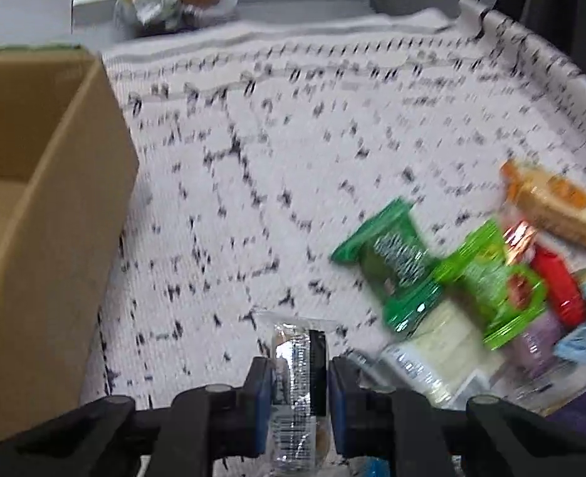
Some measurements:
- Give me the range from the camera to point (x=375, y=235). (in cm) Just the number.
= 24.2
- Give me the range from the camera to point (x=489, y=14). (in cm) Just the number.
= 39.8
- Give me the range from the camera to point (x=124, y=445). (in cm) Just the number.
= 8.4
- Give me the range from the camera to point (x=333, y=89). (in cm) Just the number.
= 32.5
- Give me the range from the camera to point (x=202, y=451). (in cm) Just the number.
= 7.5
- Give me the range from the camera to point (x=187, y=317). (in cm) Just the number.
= 23.1
